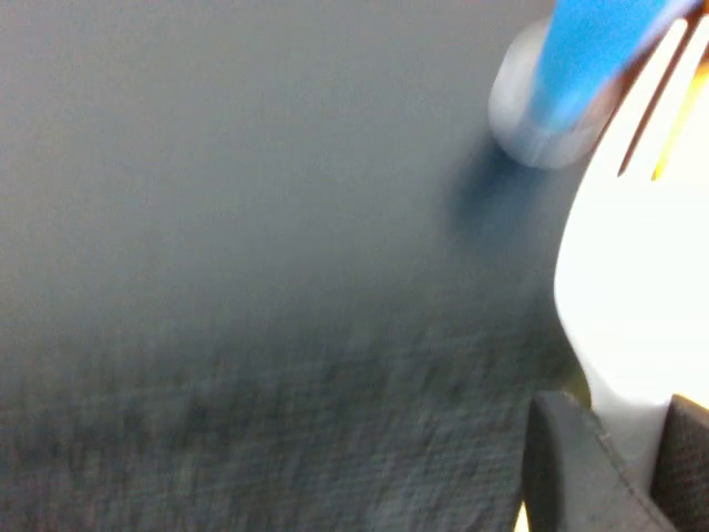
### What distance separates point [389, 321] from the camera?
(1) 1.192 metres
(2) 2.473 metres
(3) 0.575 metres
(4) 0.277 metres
4

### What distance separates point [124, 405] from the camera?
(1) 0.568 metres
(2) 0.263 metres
2

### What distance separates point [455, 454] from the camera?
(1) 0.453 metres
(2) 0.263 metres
2

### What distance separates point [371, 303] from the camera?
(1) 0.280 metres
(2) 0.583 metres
1

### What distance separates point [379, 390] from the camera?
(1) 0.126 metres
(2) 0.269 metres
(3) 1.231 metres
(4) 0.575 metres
2

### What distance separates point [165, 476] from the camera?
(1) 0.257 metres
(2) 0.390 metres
1

